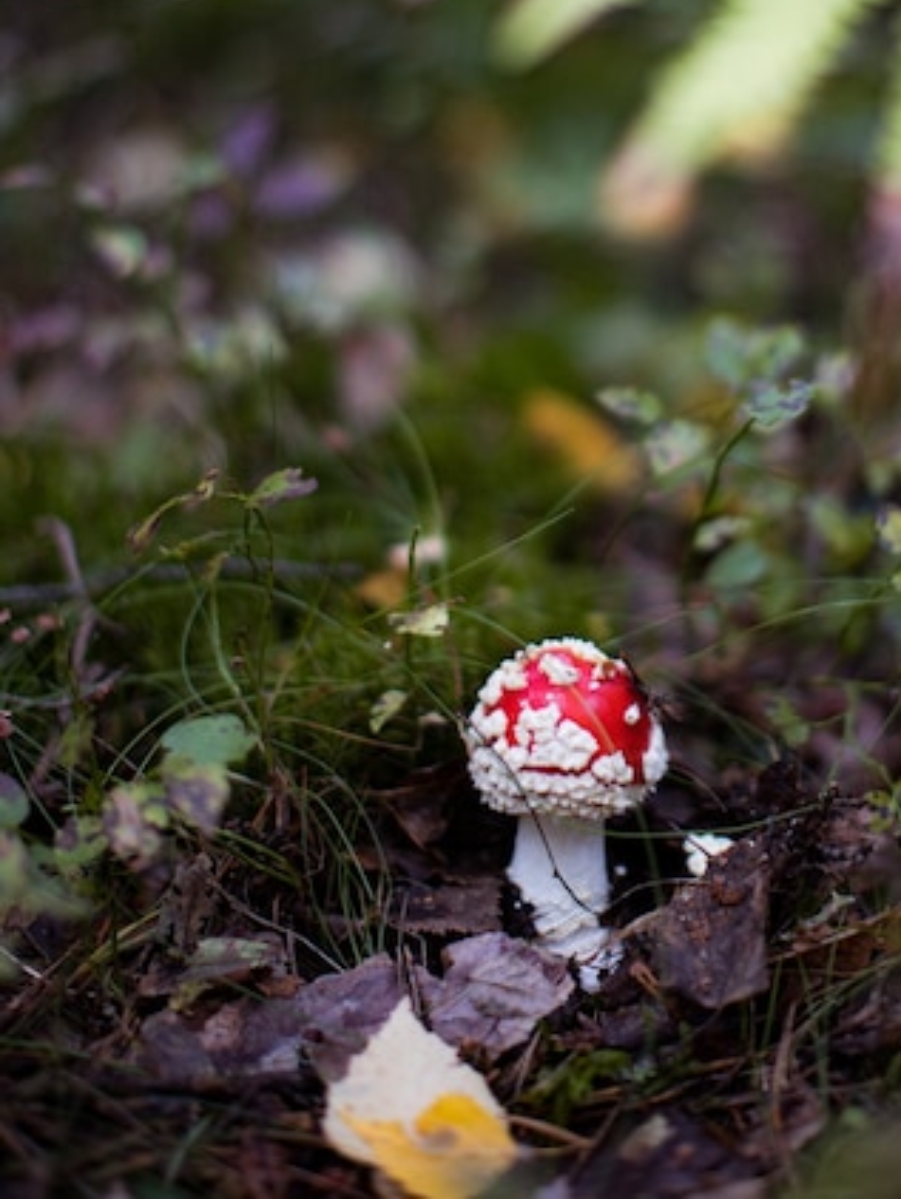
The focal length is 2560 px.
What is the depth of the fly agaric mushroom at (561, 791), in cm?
53.0
